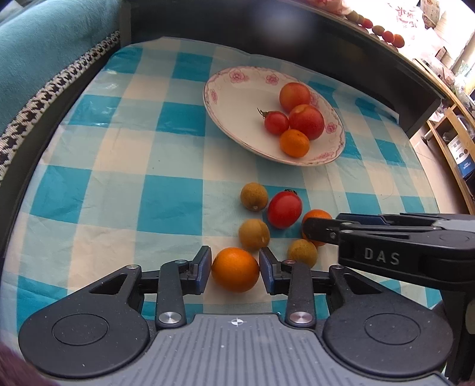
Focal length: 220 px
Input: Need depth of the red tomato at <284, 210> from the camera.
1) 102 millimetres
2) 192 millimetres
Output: 2
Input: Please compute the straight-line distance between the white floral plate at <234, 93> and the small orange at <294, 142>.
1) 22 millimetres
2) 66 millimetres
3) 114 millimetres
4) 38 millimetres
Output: 3
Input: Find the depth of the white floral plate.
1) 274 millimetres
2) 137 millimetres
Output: 1
